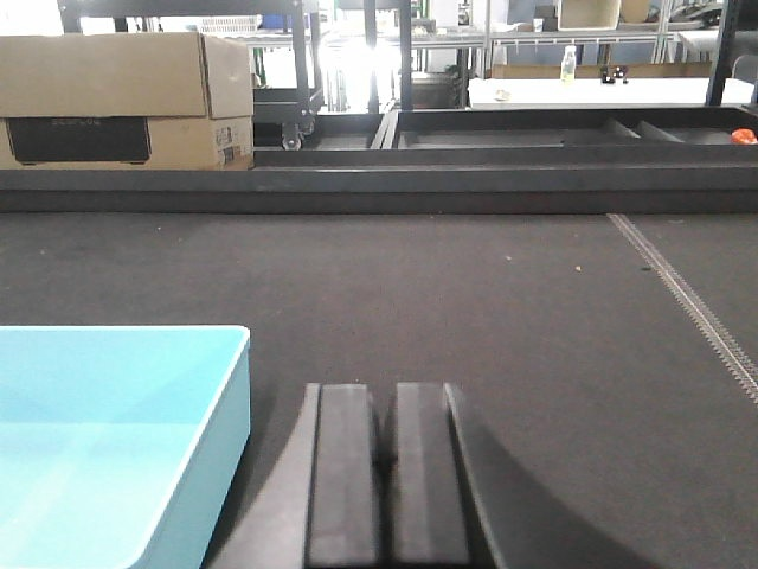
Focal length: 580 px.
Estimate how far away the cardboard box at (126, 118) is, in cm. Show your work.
Physical size ≈ 21.5 cm
Edges: (126, 33), (126, 167)
Size in pixels = 167 − 33 = 134 px
Distance from the camera = focal length × physical size / size in pixels = 580 × 21.5 / 134 = 93.1 cm
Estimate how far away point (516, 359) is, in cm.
60.3
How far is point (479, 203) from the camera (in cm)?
95.9
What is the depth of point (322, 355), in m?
0.623
